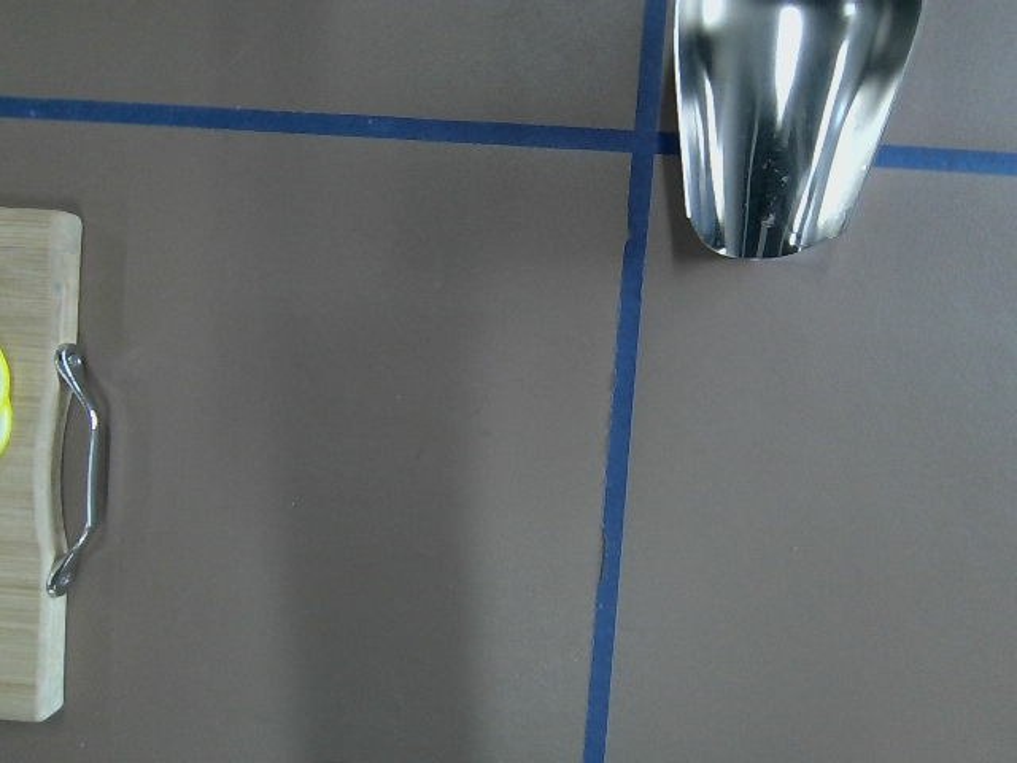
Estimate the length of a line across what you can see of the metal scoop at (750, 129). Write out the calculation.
Actual span: about 8.4 cm
Opposite edges: (680, 129), (882, 129)
Span in pixels = 882 - 680 = 202 px
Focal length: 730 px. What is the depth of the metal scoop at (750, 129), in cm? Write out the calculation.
Depth = focal length * actual span / span in pixels = 730 * 8.4 / 202 = 30.4 cm
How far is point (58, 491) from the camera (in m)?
0.35
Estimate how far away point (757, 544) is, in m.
0.34
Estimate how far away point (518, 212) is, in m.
0.34
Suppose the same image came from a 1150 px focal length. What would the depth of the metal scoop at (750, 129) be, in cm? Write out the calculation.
Depth = focal length * actual span / span in pixels = 1150 * 8.4 / 202 = 47.8 cm
